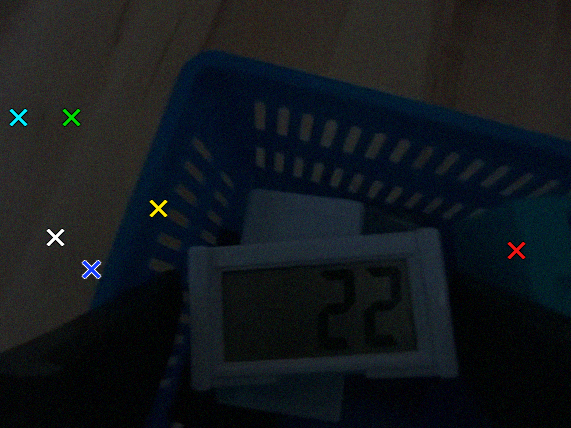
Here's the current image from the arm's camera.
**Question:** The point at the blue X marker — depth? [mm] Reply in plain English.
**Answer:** Its depth is about 146 millimeters.

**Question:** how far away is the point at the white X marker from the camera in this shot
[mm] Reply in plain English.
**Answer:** Maybe 149 millimeters.

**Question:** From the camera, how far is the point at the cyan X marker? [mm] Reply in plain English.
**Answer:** It's about 159 millimeters away.

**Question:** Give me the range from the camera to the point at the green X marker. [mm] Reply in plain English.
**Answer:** The camera is 160 millimeters from the point at the green X marker.

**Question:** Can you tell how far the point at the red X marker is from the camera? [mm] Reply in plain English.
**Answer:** Roughly 97 millimeters from the viewpoint.

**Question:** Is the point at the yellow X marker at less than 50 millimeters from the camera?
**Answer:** Nope.

